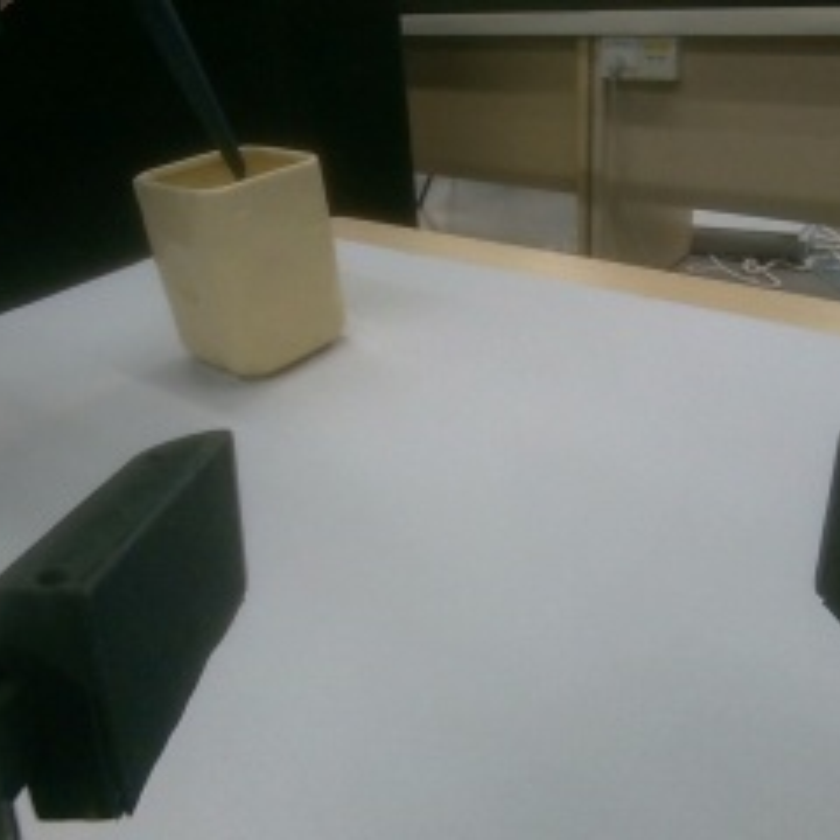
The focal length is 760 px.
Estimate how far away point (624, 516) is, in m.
0.309
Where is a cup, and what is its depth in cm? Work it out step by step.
Position in the image: (243, 257)
Edge pixels: (161, 285), (332, 236)
Size in pixels = √((332 - 161)² + (285 - 236)²) = 178 px
Actual size ≈ 9.9 cm
Depth = focal length × actual size / size in pixels = 760 × 9.9 / 178 = 42.3 cm
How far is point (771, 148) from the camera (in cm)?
148.6
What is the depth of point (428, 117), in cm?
187.7
